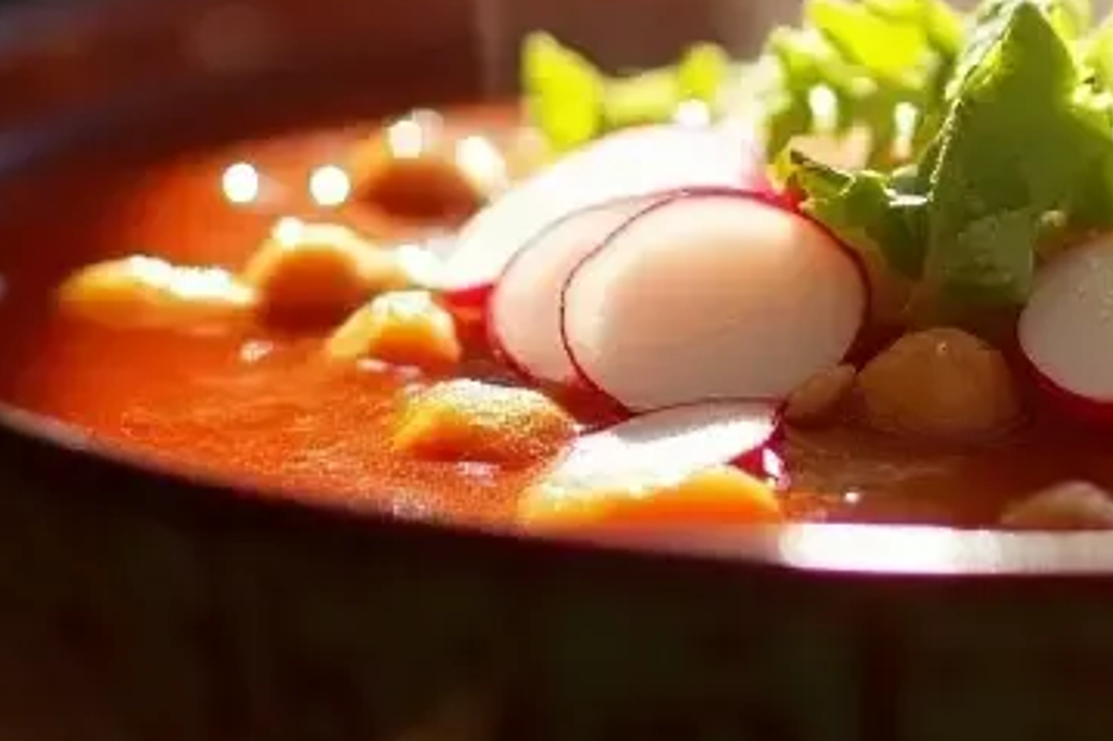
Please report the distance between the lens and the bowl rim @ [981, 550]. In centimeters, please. 38.0 cm or so.
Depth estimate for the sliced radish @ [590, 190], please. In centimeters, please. That's 47.3 cm.
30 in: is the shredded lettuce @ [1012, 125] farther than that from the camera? no
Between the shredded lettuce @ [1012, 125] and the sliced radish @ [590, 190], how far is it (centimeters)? Close to 3.5 cm.
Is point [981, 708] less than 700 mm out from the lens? yes
